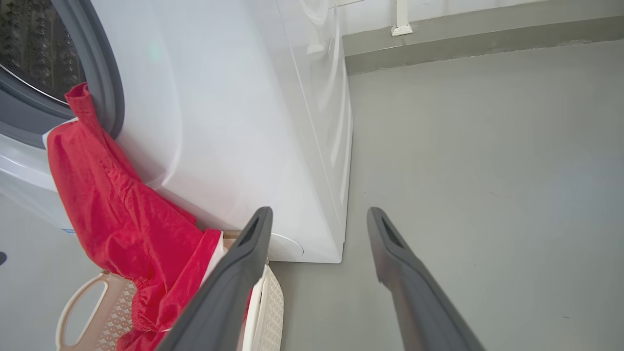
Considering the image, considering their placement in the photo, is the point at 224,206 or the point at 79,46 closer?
the point at 79,46

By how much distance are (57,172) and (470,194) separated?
607 mm

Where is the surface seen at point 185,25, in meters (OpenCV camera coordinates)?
(-0.082, -0.108, 0.150)

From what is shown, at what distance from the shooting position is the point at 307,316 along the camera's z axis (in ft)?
1.28

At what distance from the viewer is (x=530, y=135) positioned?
1.650ft

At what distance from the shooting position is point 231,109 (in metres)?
0.19

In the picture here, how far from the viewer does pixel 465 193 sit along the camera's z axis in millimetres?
456

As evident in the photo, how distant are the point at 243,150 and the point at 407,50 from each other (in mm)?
816

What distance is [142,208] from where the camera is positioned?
0.28 metres

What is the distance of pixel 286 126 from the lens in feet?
0.66

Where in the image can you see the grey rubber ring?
(105,73)

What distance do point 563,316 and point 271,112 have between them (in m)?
0.42

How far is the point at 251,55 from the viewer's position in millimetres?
159

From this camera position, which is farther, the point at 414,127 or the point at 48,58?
the point at 414,127

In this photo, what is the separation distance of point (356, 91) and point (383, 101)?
13.0cm

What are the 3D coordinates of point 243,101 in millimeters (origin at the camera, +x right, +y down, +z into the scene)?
(-55, -72, 186)

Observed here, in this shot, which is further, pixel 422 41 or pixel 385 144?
pixel 422 41

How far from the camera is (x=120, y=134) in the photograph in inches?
10.21
